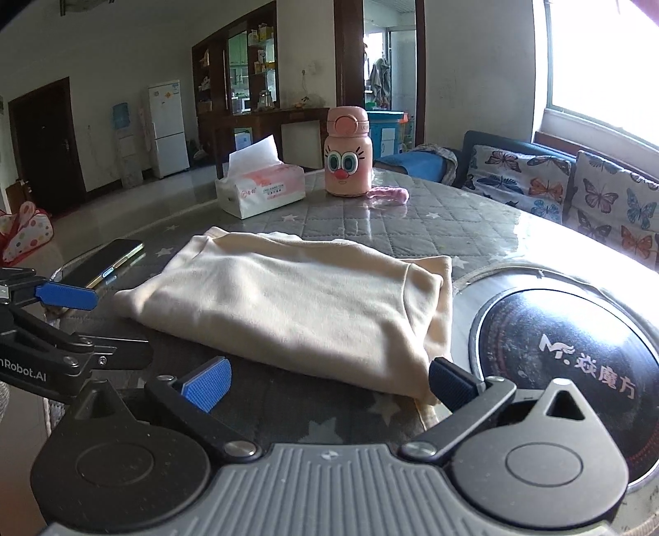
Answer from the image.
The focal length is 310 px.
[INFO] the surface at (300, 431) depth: 0.16 metres.
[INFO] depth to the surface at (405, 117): 3.31 metres.
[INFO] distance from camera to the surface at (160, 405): 0.07 metres.
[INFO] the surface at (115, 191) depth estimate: 3.62 metres.
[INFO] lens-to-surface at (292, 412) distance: 0.18 metres.
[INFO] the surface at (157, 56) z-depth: 3.08 metres.
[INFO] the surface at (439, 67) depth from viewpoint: 1.59 metres.
